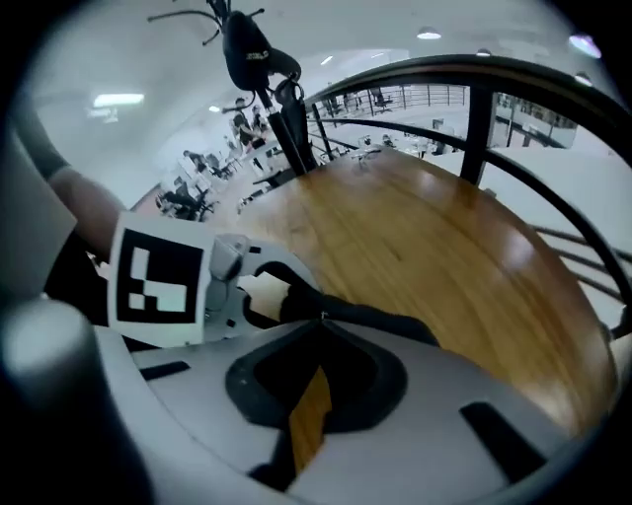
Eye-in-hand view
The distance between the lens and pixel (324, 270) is 257 millimetres.
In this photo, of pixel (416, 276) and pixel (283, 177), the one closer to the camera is pixel (416, 276).
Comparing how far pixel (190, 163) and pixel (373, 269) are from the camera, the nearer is pixel (373, 269).
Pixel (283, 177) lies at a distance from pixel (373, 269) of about 1130 millimetres.
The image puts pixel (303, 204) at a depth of 405 millimetres.
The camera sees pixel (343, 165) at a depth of 478 millimetres.
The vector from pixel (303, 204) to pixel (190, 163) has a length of 4685 millimetres.
